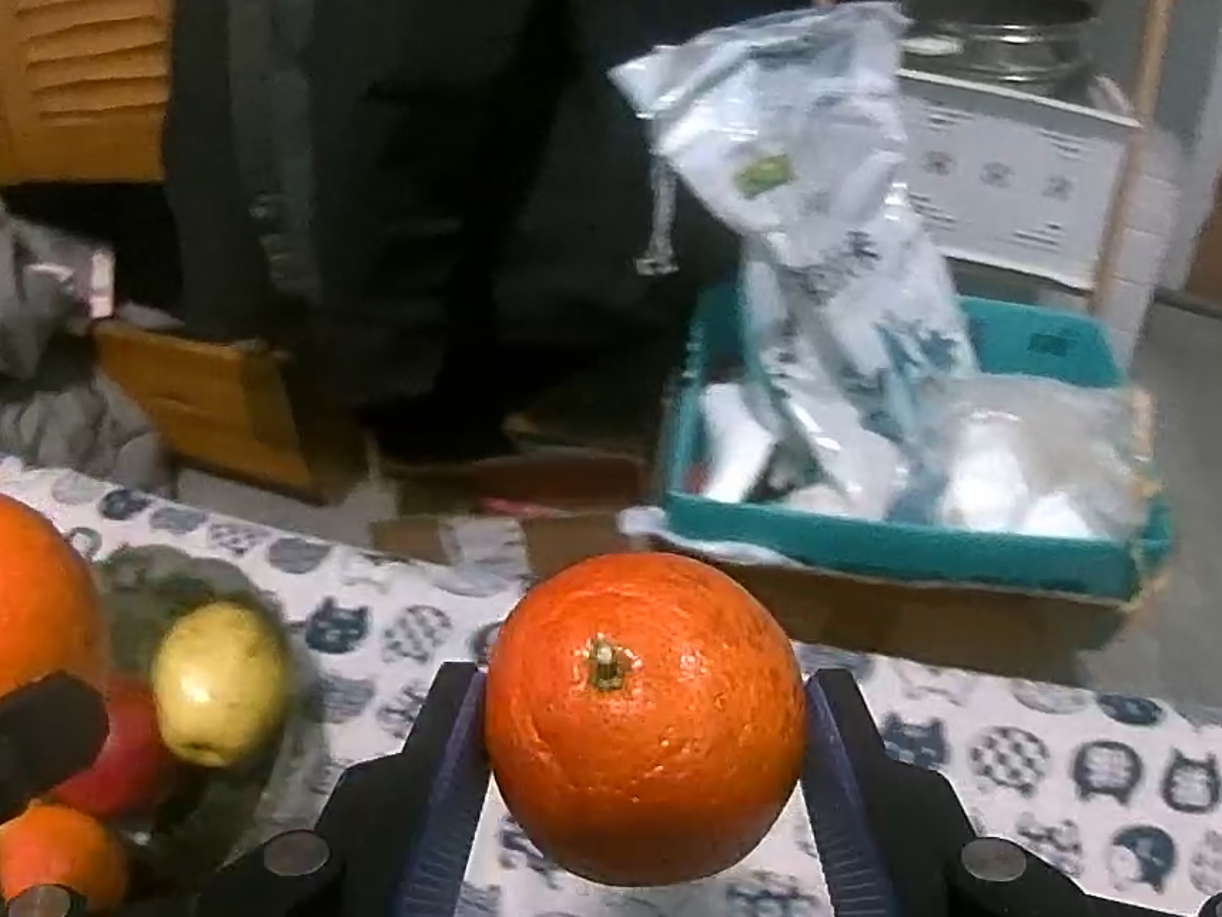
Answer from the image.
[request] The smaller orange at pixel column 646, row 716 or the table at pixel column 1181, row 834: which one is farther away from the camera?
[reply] table
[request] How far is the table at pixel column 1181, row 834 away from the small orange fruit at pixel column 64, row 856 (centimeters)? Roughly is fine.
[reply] 52
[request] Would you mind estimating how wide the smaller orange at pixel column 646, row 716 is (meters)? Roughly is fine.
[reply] 0.04
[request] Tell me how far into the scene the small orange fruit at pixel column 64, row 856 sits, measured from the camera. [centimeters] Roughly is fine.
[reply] 29
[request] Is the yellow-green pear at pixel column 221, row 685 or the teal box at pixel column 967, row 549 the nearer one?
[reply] yellow-green pear
